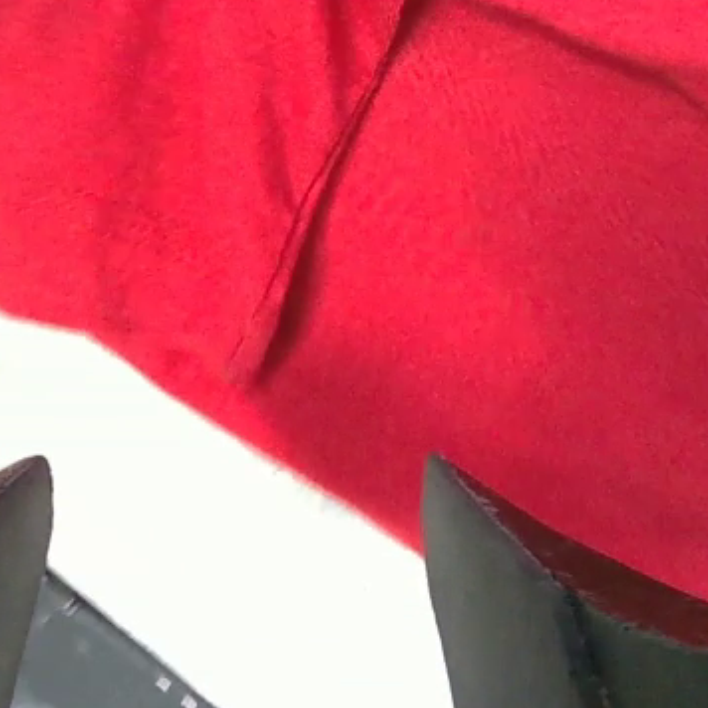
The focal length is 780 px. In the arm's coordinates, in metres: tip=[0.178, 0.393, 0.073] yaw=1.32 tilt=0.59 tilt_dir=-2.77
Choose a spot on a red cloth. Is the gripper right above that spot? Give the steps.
Red cloth: pixel (504, 189)
Spot straight below the gripper: (321, 371)
Error right in the picture ~ 0.039 m
Error up in the picture ~ 0.048 m
Picture right, in the arm's axes = (cos(yaw), sin(yaw)) = (cos(1.32), sin(1.32)) = (0.248, 0.969)
Picture up, in the arm's axes = (-sin(yaw), cos(yaw)) = (-0.969, 0.248)
Move = error right * picture right + error up * picture up = 0.039 * (0.248, 0.969) + 0.048 * (-0.969, 0.248) = (-0.037, 0.050) m
Goal = tip + move = (0.178, 0.393) + (-0.037, 0.050) = (0.141, 0.443) m
Distance to move = sqrt((-0.037)**2 + 0.050**2) = 0.062 m
Lined up (within 0.02 m)? 0.062 >= 0.02, so no
